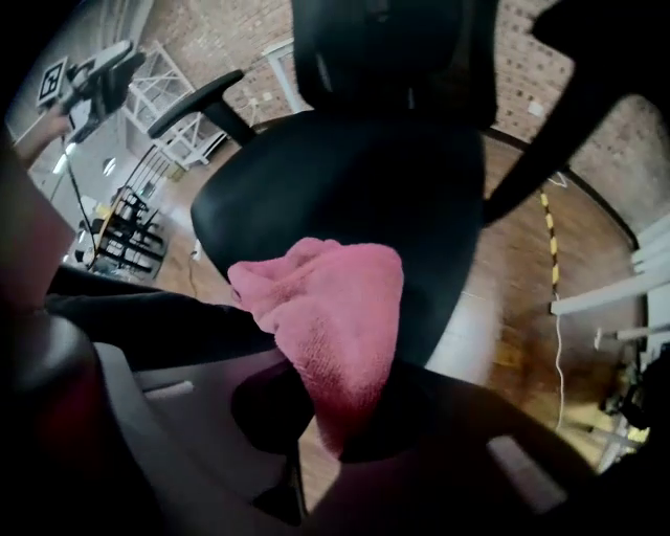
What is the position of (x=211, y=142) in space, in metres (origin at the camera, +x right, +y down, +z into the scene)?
(-1.882, -1.827, 1.683)

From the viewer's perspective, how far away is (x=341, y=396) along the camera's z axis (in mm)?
64

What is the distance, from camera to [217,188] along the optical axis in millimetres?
211

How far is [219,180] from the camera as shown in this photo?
0.216 metres

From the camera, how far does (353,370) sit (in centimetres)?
6.8

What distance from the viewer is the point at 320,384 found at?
0.216 feet

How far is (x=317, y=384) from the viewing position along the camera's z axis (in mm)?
66

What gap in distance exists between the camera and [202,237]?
0.669 feet

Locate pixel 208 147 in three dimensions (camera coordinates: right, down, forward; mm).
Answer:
(-1916, -1750, 1676)

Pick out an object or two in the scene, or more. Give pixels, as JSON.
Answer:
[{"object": "cloth", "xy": [329, 313]}, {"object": "seat", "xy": [344, 169]}]

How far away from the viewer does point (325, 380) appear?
66 millimetres
